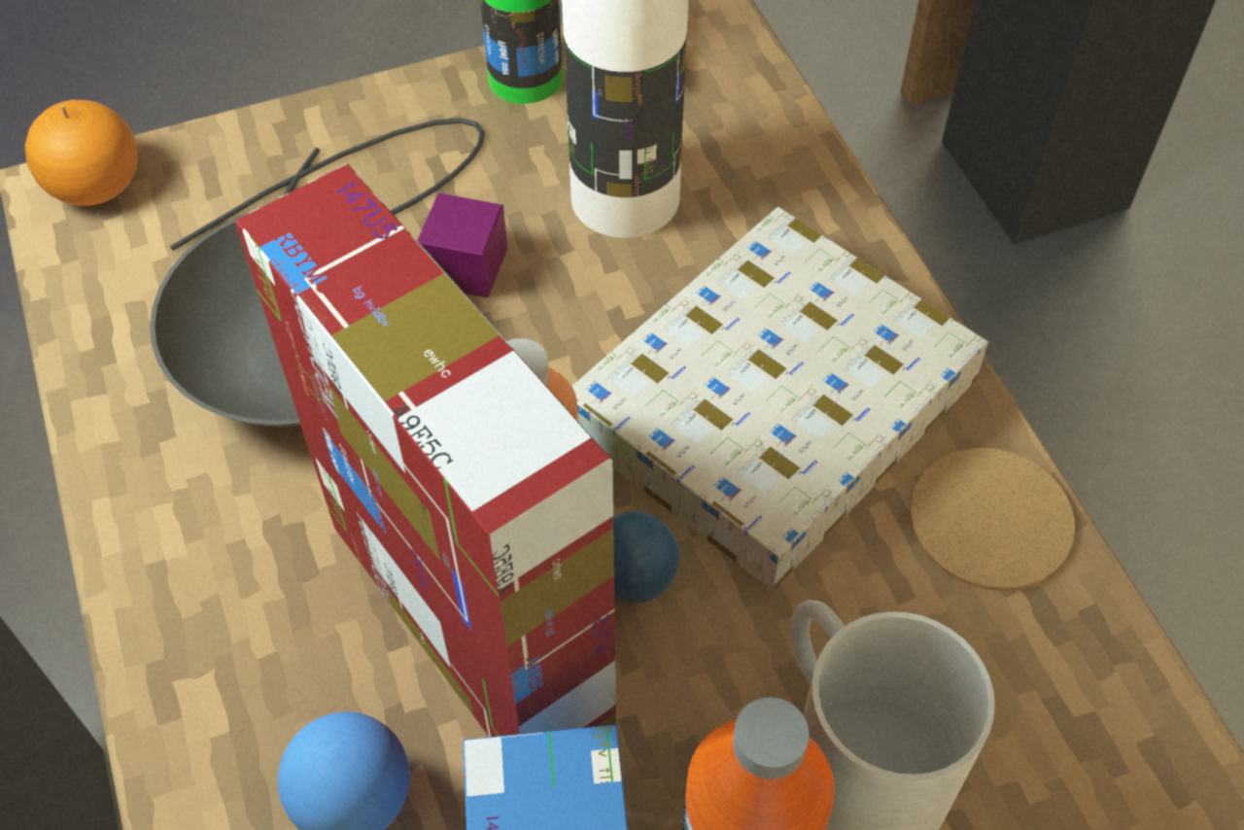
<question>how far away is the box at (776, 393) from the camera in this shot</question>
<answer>88.3 centimetres</answer>
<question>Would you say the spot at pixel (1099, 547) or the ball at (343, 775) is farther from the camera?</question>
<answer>the spot at pixel (1099, 547)</answer>
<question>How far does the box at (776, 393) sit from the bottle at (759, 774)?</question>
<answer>33.0 centimetres</answer>
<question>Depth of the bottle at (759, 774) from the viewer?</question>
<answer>59.6 centimetres</answer>
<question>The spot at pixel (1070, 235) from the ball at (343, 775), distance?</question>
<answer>179.1 centimetres</answer>
